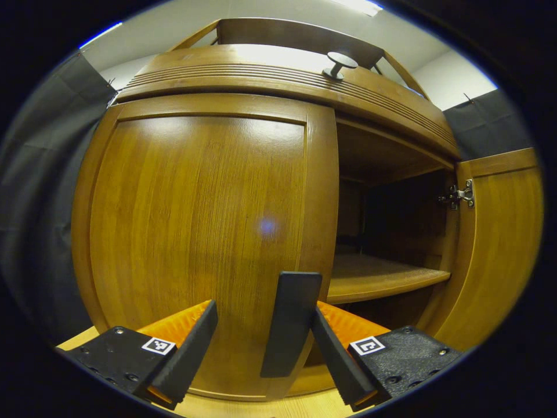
The Euclidean distance from the surface at 239,216 to the surface at 290,160 measures 73 millimeters.
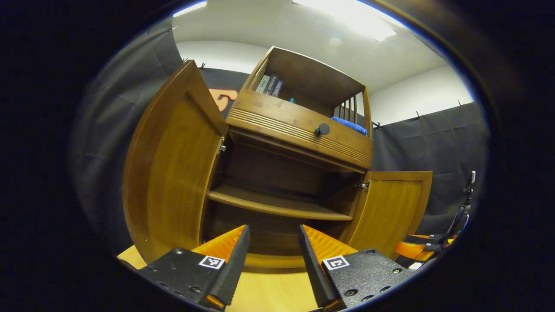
The Euclidean distance from the surface at 177,137 to the surface at 323,77 measures 801 millimeters.
